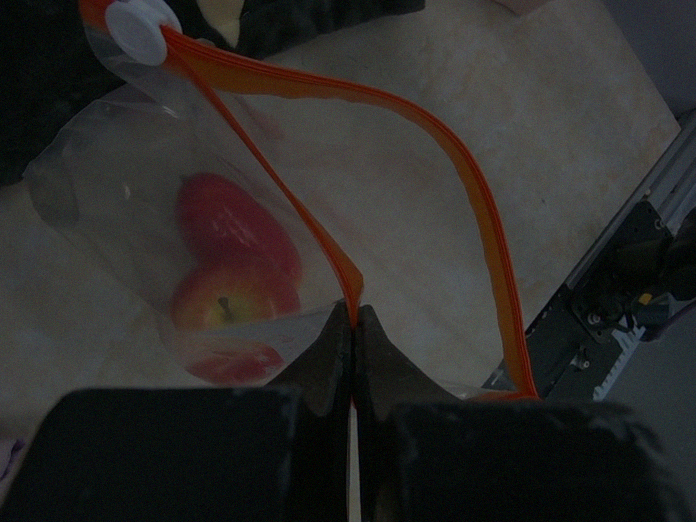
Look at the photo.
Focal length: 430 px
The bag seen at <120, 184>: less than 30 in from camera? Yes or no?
Yes.
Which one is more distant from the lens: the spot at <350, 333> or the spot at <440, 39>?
The spot at <440, 39>.
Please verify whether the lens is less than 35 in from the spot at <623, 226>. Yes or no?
Yes.
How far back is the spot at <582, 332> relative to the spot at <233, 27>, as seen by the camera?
7.5 in.
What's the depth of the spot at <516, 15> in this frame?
19.7 in.
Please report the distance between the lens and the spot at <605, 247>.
20.2 in.
